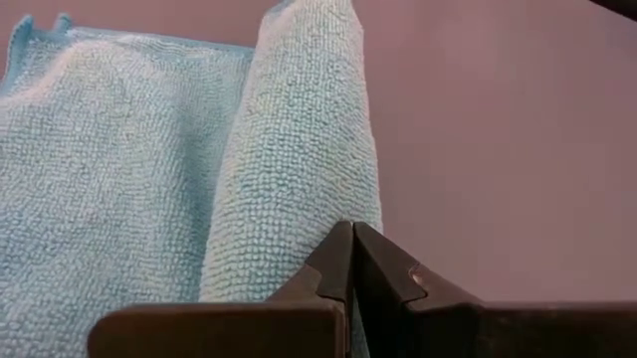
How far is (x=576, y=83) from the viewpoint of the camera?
26.9 centimetres

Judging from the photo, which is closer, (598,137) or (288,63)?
(288,63)

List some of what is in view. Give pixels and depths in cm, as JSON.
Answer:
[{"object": "towel", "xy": [120, 179], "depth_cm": 12.7}]

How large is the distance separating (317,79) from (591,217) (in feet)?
0.647

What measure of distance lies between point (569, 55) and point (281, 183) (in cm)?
32.6

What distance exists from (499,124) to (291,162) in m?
0.180

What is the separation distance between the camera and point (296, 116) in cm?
11.0

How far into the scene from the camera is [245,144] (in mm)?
109

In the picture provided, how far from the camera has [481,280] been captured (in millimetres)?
155

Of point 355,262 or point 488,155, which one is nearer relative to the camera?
point 355,262

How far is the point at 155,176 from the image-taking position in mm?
131

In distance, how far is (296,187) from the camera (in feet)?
0.328

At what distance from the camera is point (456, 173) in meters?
0.189

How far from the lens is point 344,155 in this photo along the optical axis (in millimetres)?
111

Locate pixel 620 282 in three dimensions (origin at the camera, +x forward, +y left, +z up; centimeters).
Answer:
(17.7, -16.6, -5.6)

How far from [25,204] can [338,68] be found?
0.124 m

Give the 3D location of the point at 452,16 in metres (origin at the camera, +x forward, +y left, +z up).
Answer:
(0.276, -0.113, 0.143)
